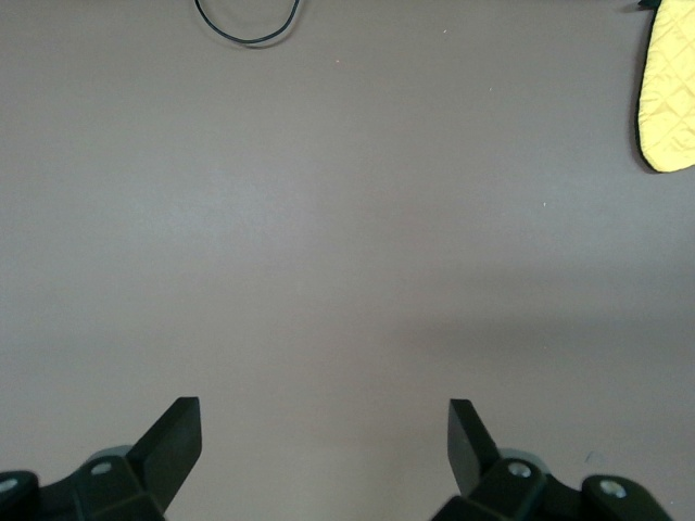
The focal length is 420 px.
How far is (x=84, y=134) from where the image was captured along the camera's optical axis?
1.997 feet

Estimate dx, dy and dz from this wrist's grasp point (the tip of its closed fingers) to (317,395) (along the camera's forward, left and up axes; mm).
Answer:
(457, 39, -131)

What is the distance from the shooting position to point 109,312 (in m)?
0.623

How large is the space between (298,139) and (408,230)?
20.5 cm

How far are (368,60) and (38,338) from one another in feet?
2.093

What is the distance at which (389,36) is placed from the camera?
0.589m

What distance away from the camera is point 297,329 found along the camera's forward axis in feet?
2.021

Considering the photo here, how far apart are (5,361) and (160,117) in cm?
43.7

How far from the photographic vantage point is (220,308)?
618 mm

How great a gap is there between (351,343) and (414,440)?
0.566ft

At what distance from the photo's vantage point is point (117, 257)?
0.618 m

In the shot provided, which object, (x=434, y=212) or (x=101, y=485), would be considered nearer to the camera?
(x=101, y=485)

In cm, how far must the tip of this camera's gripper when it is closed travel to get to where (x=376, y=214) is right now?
46.1

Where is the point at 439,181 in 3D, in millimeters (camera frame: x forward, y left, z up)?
(598, -125, 118)

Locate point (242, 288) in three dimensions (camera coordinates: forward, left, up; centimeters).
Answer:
(61.5, 15.8, -3.4)

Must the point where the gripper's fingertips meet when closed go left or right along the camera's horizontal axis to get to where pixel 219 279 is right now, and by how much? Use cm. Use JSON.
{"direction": "left", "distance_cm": 18.1}

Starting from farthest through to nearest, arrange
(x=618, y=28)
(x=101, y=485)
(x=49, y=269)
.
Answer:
1. (x=49, y=269)
2. (x=618, y=28)
3. (x=101, y=485)

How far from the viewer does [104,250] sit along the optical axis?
61.8 centimetres

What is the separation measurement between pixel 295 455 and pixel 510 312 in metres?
0.382

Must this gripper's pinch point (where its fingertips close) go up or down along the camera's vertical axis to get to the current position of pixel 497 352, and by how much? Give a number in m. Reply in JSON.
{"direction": "down", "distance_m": 0.064}

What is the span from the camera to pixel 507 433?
61.7cm

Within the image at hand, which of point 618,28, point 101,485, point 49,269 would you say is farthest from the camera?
point 49,269

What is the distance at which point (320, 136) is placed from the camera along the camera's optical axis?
23.58 inches

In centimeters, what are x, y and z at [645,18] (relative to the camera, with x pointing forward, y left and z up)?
(57.8, -40.7, 34.0)

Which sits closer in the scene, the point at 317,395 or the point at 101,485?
the point at 101,485

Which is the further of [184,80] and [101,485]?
[184,80]

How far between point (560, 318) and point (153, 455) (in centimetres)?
60.6
